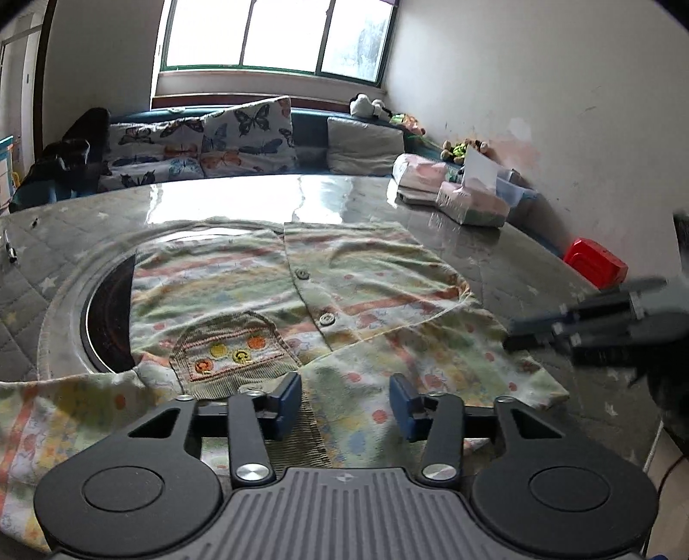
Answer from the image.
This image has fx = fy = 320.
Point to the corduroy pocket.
column 233, row 349
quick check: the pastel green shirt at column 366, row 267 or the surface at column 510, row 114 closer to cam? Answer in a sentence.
Between the pastel green shirt at column 366, row 267 and the surface at column 510, row 114, the lens is nearest to the pastel green shirt at column 366, row 267.
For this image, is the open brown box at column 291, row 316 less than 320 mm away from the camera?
I don't see an open brown box.
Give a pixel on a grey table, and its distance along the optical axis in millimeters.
column 517, row 259, 469 mm
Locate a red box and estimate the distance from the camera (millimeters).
column 597, row 263, 1119 mm
